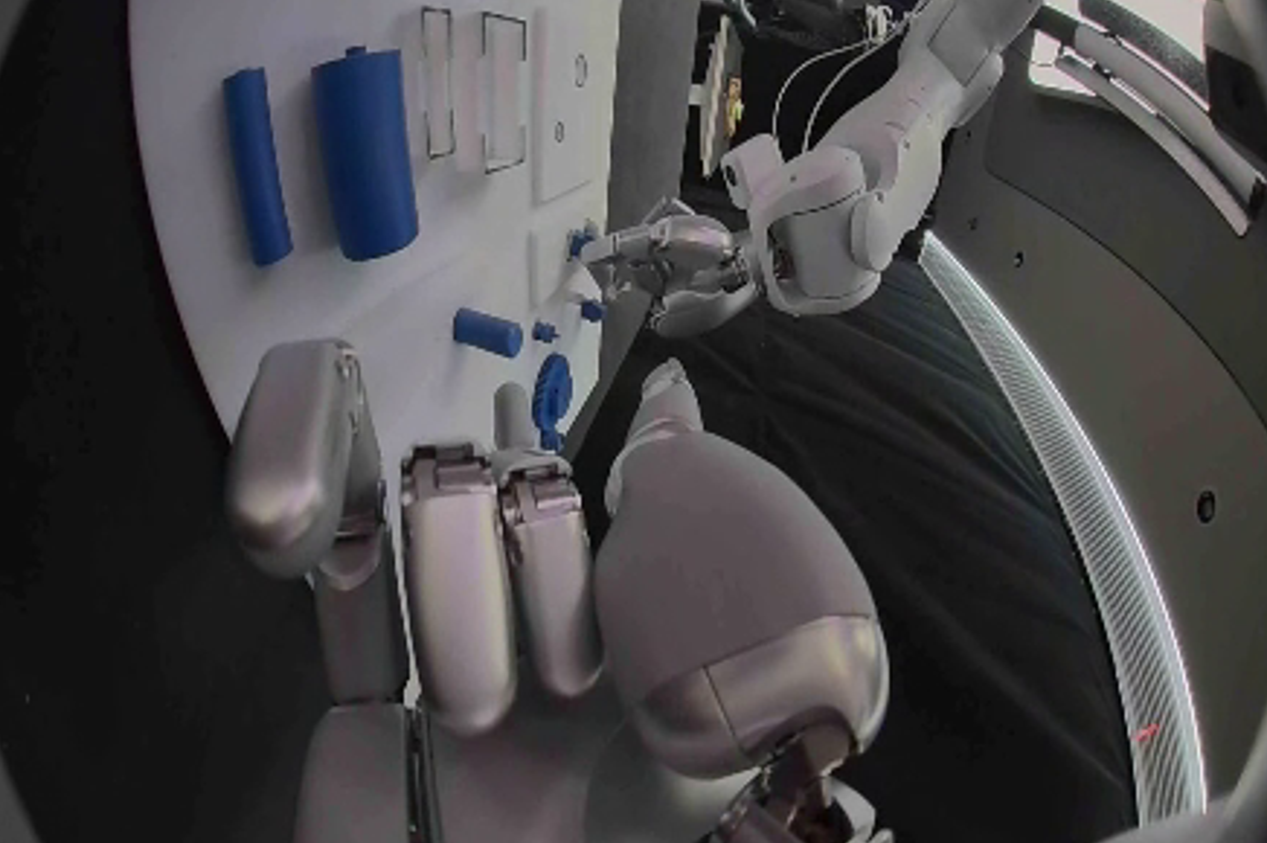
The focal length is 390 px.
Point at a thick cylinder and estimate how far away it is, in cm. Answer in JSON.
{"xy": [361, 117], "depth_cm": 9.7}
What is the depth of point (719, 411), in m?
1.10
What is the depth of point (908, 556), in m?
0.80
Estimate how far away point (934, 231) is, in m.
2.37
